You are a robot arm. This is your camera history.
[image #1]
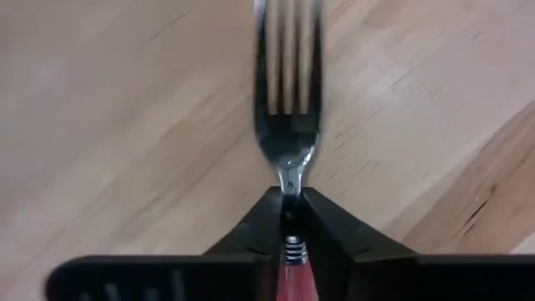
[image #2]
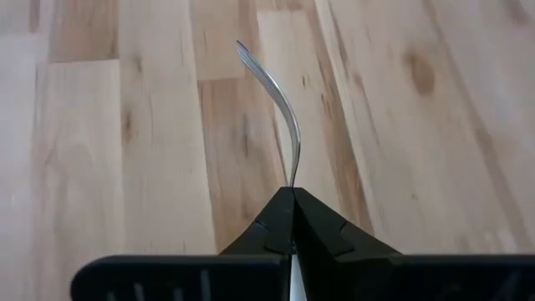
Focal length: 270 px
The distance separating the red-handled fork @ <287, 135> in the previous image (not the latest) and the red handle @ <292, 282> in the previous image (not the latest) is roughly 5.4 cm.
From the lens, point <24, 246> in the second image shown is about 12.8 cm away.
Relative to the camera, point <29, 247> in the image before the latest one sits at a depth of 10.8 cm.
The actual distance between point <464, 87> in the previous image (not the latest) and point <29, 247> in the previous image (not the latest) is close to 18.6 cm.
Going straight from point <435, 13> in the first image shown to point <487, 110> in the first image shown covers 4.4 cm.
